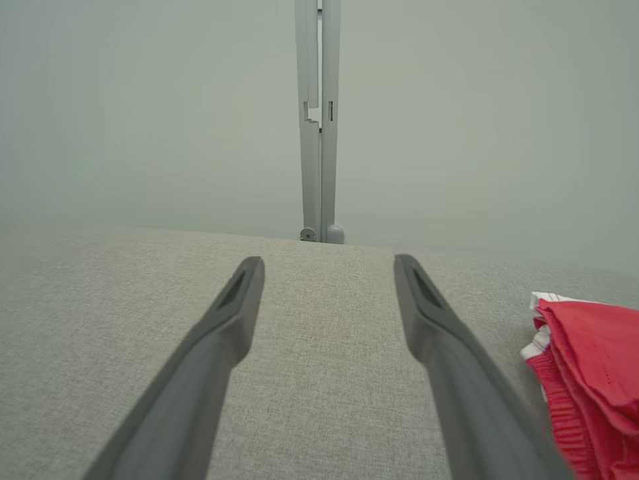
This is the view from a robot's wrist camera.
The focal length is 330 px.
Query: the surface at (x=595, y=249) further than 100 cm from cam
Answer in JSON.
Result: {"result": false}
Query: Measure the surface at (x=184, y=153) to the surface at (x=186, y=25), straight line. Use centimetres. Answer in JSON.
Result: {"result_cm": 24.1}
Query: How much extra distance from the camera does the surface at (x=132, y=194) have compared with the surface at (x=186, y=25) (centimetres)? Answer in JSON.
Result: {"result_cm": 19.9}
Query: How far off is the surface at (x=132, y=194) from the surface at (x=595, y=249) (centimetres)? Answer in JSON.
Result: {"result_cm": 101.6}
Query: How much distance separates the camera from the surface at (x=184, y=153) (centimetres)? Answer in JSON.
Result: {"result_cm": 70.8}
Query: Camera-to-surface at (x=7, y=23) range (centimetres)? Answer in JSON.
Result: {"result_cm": 64.0}
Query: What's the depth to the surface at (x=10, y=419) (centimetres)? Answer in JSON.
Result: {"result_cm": 20.4}
